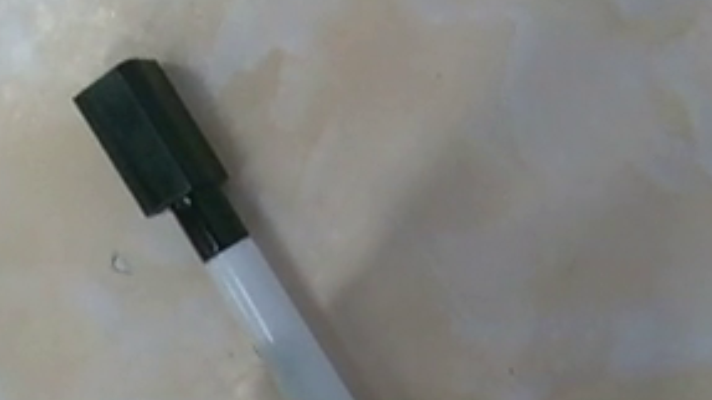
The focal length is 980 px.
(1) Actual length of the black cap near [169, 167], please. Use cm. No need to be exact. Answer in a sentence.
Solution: Measured end to end, the black cap near [169, 167] is approximately 3 cm.
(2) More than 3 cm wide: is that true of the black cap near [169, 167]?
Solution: no
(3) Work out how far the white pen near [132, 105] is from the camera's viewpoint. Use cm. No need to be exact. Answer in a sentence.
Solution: The distance from the camera to the white pen near [132, 105] is 15 cm.
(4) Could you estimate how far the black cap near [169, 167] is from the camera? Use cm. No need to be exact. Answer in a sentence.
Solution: From the lens, the black cap near [169, 167] is about 15 cm away.
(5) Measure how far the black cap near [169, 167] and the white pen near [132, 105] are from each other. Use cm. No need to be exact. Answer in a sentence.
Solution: The Euclidean distance from the black cap near [169, 167] to the white pen near [132, 105] measures 1 cm.
